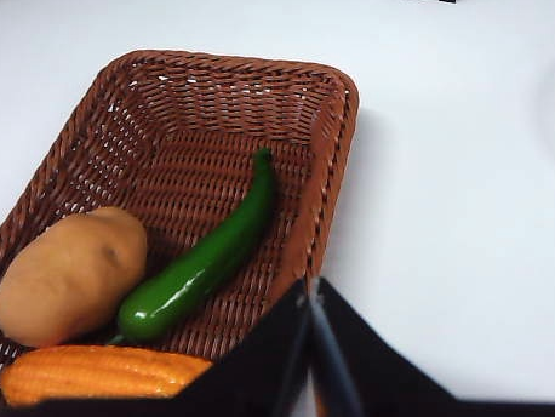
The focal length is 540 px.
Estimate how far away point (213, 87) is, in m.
0.42
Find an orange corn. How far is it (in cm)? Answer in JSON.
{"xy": [72, 371], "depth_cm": 28.4}
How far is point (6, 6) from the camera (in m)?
0.59
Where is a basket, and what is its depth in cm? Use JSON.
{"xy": [162, 135], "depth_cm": 43.9}
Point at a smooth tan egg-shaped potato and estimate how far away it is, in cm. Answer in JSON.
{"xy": [63, 286], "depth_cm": 29.1}
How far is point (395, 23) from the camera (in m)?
0.52
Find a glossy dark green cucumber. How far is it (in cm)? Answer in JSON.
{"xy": [169, 297], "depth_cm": 31.7}
